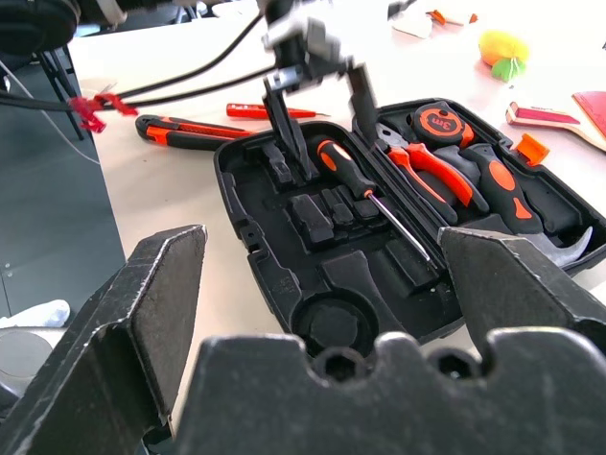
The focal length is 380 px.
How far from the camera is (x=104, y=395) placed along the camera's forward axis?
5.8cm

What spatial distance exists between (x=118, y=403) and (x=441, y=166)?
343 millimetres

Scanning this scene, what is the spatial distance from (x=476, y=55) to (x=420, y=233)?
1.335 feet

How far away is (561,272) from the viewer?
0.221 feet

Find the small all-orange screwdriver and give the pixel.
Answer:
(260, 112)

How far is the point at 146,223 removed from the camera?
1.068 ft

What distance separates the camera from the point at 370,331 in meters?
0.252

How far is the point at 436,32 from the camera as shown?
0.618 m

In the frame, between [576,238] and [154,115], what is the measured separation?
1.370 feet

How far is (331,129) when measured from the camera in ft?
1.267

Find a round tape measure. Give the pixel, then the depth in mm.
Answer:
[439,119], 402 mm

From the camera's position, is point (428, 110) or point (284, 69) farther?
point (428, 110)

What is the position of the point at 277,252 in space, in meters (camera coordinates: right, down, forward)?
(-0.020, 0.019, 0.292)

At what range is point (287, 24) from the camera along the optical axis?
26.1 centimetres

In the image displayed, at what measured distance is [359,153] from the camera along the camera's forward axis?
365 mm

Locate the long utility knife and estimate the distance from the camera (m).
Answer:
(183, 135), 0.387 m

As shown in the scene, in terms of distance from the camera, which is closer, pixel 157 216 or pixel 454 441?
pixel 454 441

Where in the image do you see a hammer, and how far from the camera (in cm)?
[509, 195], 33.0 cm

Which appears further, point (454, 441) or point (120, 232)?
point (120, 232)

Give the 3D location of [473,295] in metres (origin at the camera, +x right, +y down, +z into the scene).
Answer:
(0.039, 0.015, 0.087)

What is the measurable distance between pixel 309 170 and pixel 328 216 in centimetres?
5.9
